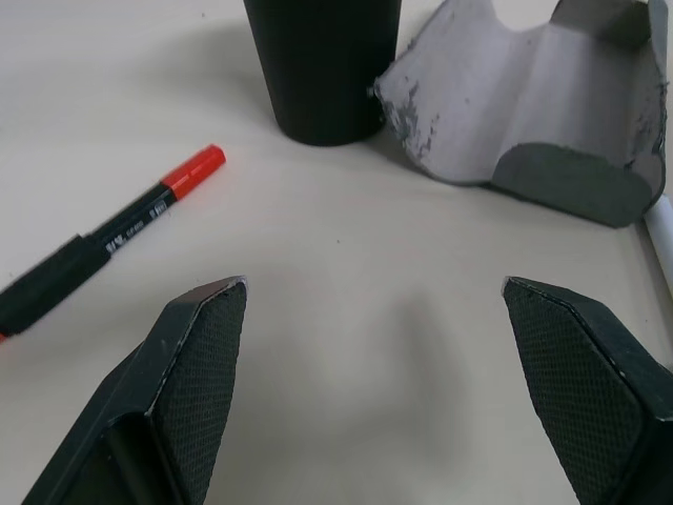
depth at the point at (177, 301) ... 7.8 centimetres
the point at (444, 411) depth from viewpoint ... 11.8 centimetres
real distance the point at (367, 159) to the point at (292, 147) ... 3.8 centimetres
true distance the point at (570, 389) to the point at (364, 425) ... 6.1 centimetres
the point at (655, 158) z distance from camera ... 14.5 centimetres
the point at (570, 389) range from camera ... 7.3 centimetres
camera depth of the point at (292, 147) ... 20.4 centimetres
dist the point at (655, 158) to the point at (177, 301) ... 16.3 centimetres
